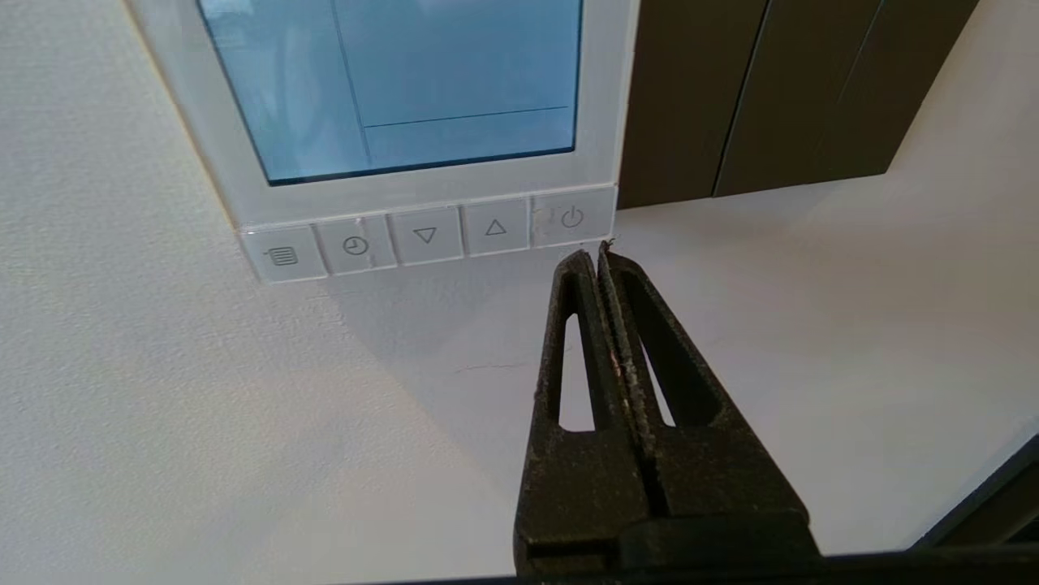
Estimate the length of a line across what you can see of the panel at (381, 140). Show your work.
Physical size ≈ 8.5 cm
Edges: (193, 140), (622, 140)
Size in pixels = 622 − 193 = 429 px
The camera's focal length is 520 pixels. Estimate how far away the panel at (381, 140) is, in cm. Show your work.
Distance from the camera = focal length × physical size ÷ size in pixels = 520 × 8.5 ÷ 429 = 10.3 cm
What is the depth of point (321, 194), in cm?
11.0
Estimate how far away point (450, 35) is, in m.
0.094
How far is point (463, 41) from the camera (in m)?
0.095
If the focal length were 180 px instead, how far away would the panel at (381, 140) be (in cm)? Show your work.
Distance from the camera = focal length × physical size ÷ size in pixels = 180 × 8.5 ÷ 429 = 3.6 cm
